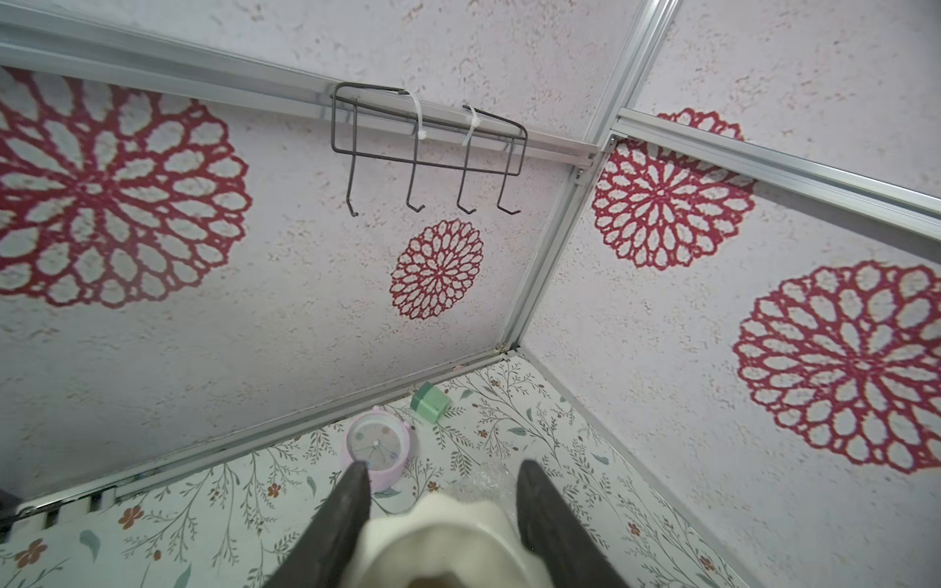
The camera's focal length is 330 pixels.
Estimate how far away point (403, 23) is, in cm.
29.5
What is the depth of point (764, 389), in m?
0.41
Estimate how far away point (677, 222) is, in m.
0.46
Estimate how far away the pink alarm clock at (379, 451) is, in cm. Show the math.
Real size ≈ 8.6 cm
Edges: (346, 430), (405, 467)
Size in the image = sqrt((405 - 346)^2 + (467 - 430)^2) = 70 px
Distance from the camera = focal length * real size / size in the image = 330 * 8.6 / 70 = 40.5 cm
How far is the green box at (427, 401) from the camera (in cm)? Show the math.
Real size ≈ 5.2 cm
Edges: (415, 391), (443, 414)
Size in the image = sqrt((443 - 415)^2 + (414 - 391)^2) = 36 px
Distance from the camera = focal length * real size / size in the image = 330 * 5.2 / 36 = 47.7 cm
